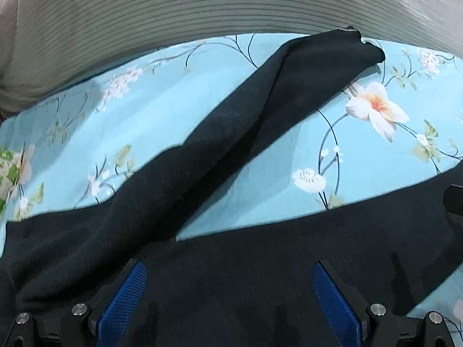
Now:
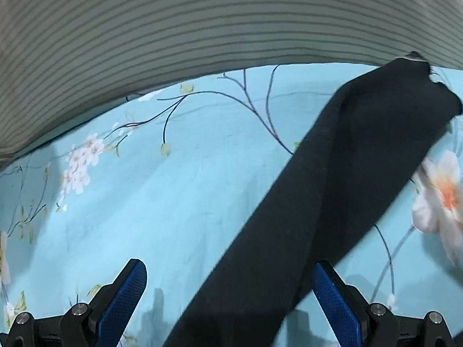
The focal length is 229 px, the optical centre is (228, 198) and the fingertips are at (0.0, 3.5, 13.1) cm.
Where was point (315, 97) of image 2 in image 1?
[277, 46]
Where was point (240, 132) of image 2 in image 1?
[232, 61]
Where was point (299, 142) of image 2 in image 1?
[262, 64]
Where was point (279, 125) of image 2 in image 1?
[254, 58]
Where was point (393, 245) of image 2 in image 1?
[332, 121]
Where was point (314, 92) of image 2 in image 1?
[277, 44]
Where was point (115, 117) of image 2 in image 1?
[151, 57]
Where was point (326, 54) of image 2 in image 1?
[289, 30]
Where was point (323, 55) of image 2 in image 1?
[286, 30]
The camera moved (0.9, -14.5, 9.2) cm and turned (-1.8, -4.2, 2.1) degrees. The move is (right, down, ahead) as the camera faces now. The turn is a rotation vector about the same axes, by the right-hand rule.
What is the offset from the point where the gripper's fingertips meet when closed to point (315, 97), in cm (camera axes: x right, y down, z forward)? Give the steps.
Match in image 1: (277, 46)
Lens distortion: too large to triangulate
Depth ~ 16.5 cm
Right of the camera ~ 7.1 cm
Down from the camera ~ -8.3 cm
From the fingertips = (right, down, depth) - fingertips = (7.1, -8.3, 16.5) - (0.0, 3.5, 13.1) = (7.1, -11.8, 3.4) cm
Between the fingers? no
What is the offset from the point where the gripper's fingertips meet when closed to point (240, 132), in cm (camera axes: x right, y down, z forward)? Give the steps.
Match in image 1: (232, 61)
Lens distortion: too large to triangulate
Depth ~ 17.1 cm
Right of the camera = (x - centre x) * depth / focal length = (240 - 228) * 17.1 / 229 = 0.9 cm
Down from the camera = (y - centre y) * depth / focal length = (132 - 198) * 17.1 / 229 = -4.9 cm
From the fingertips = (right, down, depth) - fingertips = (0.9, -4.9, 17.1) - (0.0, 3.5, 13.1) = (0.9, -8.4, 4.0) cm
Between the fingers? no
